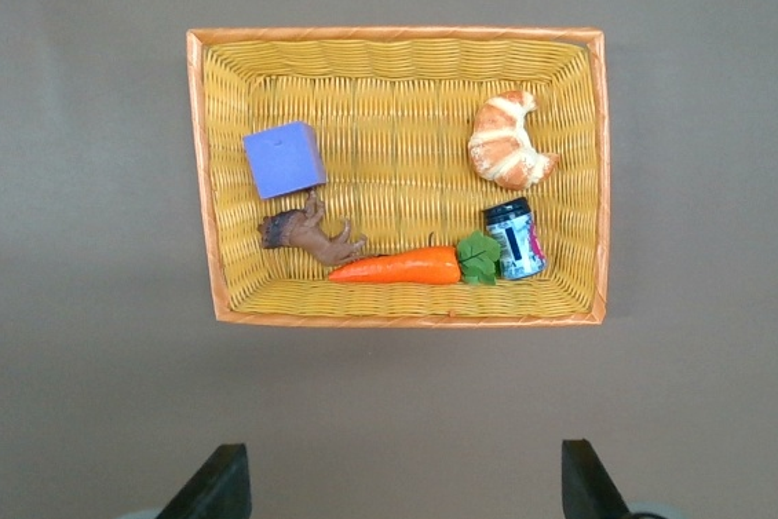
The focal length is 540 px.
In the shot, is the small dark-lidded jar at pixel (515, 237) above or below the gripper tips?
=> above
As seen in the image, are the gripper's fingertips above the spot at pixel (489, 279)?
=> no
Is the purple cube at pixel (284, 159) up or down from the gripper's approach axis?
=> up
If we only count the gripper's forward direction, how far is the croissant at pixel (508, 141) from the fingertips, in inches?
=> 14.8
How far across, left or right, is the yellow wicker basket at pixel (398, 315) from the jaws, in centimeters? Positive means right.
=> -3.0
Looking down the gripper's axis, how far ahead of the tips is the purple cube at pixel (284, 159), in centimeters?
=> 35.6
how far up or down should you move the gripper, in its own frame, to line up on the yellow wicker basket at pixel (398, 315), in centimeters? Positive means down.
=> 4.3
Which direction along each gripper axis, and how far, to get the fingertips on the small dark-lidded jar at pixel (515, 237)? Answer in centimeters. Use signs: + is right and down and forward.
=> (8.7, -3.4, 37.8)
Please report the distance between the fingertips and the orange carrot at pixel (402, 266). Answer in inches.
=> 15.5
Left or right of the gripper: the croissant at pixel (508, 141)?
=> right
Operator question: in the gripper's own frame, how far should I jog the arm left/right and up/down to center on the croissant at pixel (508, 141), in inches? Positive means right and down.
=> (3.1, -5.1)
